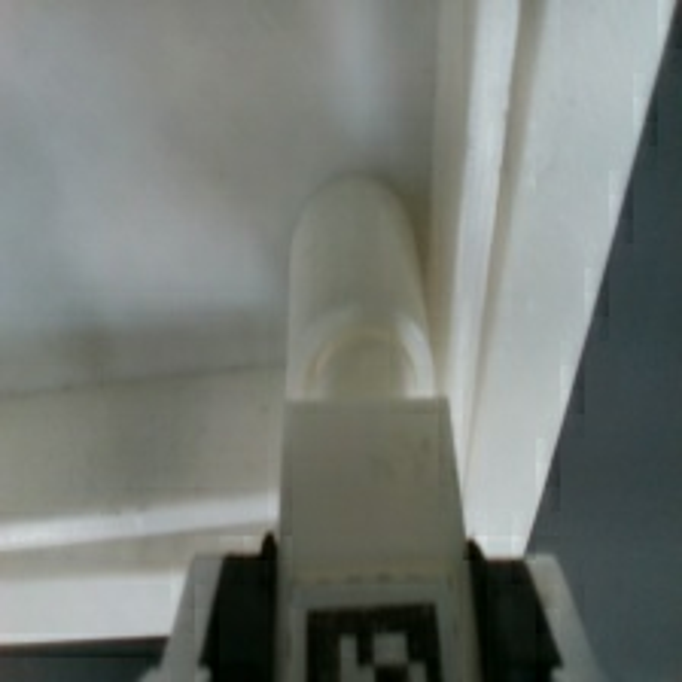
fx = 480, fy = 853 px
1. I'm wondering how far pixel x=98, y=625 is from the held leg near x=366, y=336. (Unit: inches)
3.9 inches
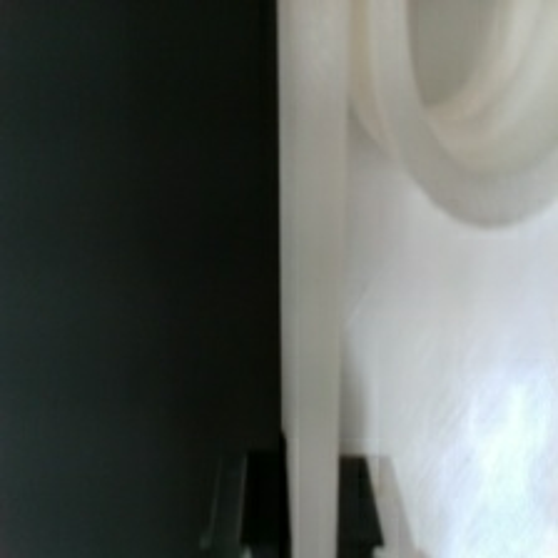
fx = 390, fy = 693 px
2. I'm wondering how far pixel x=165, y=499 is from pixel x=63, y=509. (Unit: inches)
1.3 inches
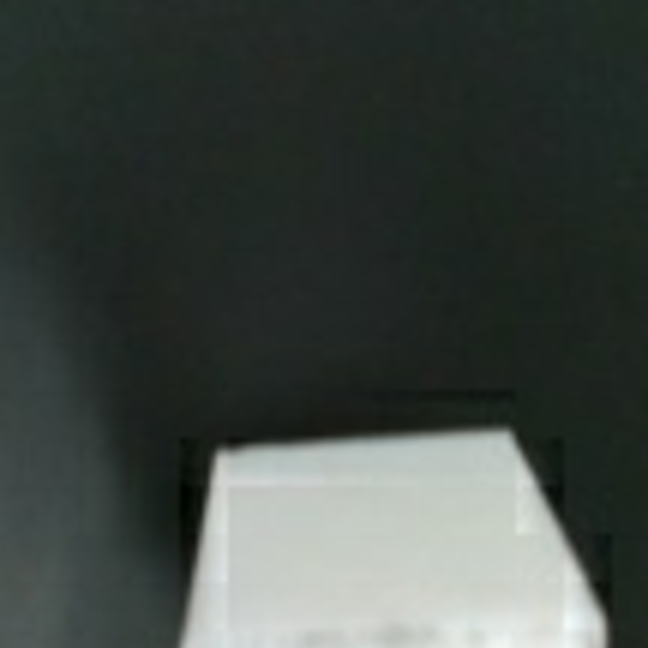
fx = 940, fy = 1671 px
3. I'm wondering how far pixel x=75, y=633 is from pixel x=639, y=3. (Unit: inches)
3.0 inches
